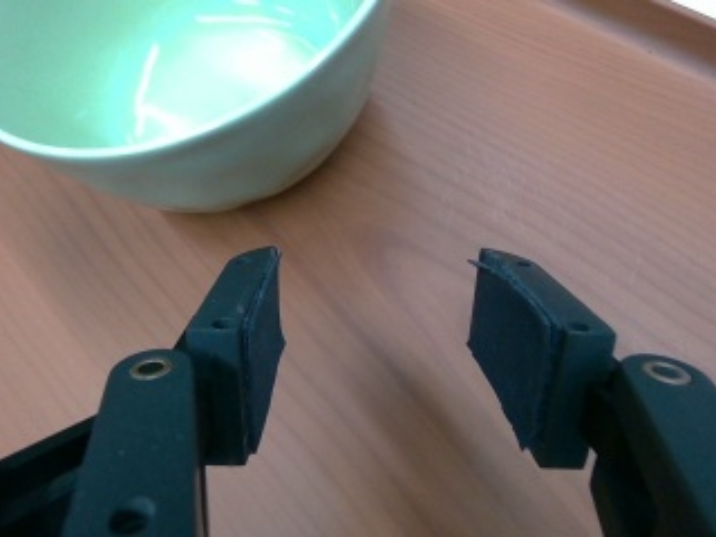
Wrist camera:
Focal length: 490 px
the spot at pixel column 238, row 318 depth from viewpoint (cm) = 7.5
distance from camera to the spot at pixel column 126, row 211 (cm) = 16.9
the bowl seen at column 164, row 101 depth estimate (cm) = 17.5
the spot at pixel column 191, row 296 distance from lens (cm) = 15.3
